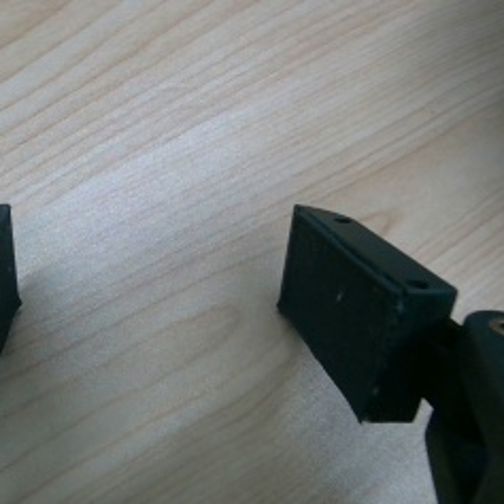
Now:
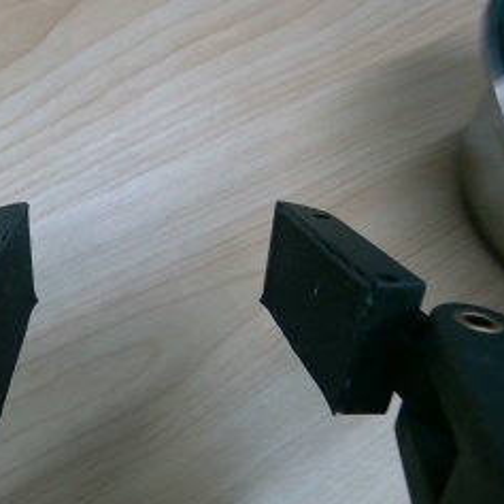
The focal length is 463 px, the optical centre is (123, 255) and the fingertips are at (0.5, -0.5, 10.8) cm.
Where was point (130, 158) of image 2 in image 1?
[185, 108]
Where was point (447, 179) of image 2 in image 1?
out of view
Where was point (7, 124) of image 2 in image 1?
[45, 83]
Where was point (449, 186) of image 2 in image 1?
out of view
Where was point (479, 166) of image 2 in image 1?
out of view
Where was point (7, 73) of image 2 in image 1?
[42, 30]
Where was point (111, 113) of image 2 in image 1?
[158, 63]
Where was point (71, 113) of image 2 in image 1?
[114, 66]
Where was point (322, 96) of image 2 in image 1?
[395, 27]
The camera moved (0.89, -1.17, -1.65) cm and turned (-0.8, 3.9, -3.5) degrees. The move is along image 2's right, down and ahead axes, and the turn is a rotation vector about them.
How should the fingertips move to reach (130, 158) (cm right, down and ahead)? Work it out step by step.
In image 1: (185, 108)
Lens distortion: small
With the camera's turn undone = (185, 108) rotated by (0.8, -3.9, 3.5) degrees = (162, 105)
Parallax in y = 105 - 158 = -53 px
Pixels from centre = 105 - 255 = -150 px
Depth = (focal length * move down - pixels from centre * move ahead) / parallax = (463 * (-1.17) - (-150) * (-1.65)) / (-53) = (-541.71 - 247.5) / (-53) = -789.21 / (-53) = 14.9 cm
Right of the camera = (x - centre x) * depth / focal length = (130 - 123) * 14.9 / 463 = 0.2 cm
Down from the camera = (y - centre y) * depth / focal length = (158 - 255) * 14.9 / 463 = -3.1 cm
Offset = (right, down, depth) - fingertips = (0.2, -3.1, 14.9) - (0.5, -0.5, 10.8) = (-0.3, -2.6, 4.1) cm
Would the fingertips close on that exact spot? no
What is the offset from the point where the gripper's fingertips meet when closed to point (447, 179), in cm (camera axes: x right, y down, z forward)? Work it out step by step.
In image 1: out of view, so can't triangulate
Depth by eye ~ 15.7 cm
Right of the camera = (x - centre x) * depth / focal length = (447 - 123) * 15.7 / 463 = 11.0 cm
Down from the camera = (y - centre y) * depth / focal length = (179 - 255) * 15.7 / 463 = -2.6 cm
Offset = (right, down, depth) - fingertips = (11.0, -2.6, 15.7) - (0.5, -0.5, 10.8) = (10.5, -2.1, 4.9) cm
Would the fingertips close on that exact spot? no
